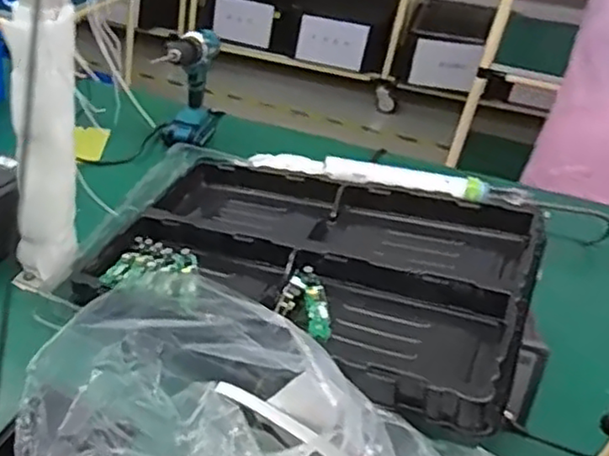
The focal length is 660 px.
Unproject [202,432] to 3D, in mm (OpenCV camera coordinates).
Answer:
(-99, 194, 636)

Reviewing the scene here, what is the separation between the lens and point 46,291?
75.4cm

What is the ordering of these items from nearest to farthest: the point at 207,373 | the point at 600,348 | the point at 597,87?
the point at 207,373 < the point at 600,348 < the point at 597,87

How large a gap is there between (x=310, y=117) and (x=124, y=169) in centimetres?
191.3

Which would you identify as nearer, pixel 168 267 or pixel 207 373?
pixel 207 373

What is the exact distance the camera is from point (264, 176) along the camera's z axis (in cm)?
98.7

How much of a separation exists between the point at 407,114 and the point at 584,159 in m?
1.446

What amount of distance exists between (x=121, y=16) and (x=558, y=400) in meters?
1.922

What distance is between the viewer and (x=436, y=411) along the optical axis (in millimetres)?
641

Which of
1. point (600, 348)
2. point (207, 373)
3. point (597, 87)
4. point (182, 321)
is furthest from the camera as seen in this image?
point (597, 87)

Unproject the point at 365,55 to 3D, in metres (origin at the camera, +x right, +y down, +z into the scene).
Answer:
(0.224, -0.708, 2.815)

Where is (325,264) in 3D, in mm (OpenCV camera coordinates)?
(18, 41, 804)

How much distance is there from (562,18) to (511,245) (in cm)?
142.4

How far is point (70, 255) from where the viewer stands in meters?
0.798

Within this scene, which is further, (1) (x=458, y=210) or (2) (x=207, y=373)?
(1) (x=458, y=210)

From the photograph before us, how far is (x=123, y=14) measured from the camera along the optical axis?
2.267 metres

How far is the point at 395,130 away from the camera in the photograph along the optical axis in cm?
285.9

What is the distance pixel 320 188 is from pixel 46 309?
415mm

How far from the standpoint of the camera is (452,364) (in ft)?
2.333

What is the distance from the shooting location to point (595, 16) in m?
1.426

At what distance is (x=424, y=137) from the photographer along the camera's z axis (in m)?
2.835

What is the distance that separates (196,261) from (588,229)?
59.9cm

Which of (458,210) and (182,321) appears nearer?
(182,321)
